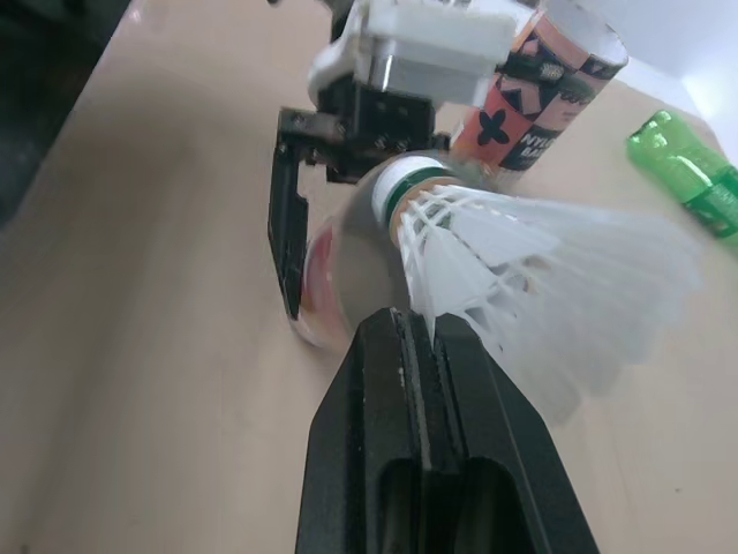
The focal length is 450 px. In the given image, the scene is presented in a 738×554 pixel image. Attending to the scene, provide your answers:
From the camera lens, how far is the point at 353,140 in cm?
19.2

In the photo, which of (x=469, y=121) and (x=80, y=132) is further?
(x=469, y=121)

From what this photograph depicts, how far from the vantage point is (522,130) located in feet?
1.06

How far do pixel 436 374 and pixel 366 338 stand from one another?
0.52 inches

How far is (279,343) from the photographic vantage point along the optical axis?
250 millimetres

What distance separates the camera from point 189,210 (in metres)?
0.27

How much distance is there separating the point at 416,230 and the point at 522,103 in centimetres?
24.2

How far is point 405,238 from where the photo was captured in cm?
12.0

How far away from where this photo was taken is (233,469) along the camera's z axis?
0.21m

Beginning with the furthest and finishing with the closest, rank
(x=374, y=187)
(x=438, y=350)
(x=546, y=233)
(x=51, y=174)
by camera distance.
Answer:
(x=51, y=174) > (x=374, y=187) > (x=546, y=233) > (x=438, y=350)

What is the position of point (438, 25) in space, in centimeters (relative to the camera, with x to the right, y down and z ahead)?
(2.1, -7.7, 13.5)

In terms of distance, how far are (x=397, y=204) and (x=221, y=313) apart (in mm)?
150

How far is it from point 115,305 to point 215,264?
5.6 centimetres

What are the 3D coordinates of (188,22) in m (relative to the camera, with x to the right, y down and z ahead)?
(-0.152, -0.217, 0.374)

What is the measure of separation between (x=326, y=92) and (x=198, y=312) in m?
0.13

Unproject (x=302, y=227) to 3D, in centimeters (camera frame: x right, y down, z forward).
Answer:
(-3.0, -2.4, 20.4)

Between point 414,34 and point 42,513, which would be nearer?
point 414,34

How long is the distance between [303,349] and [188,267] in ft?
0.26

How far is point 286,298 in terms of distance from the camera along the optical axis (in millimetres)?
207

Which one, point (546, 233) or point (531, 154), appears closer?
point (546, 233)

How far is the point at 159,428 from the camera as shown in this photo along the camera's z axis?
0.20m

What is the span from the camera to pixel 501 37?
14.0cm

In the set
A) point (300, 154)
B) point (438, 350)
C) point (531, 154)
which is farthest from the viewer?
point (531, 154)
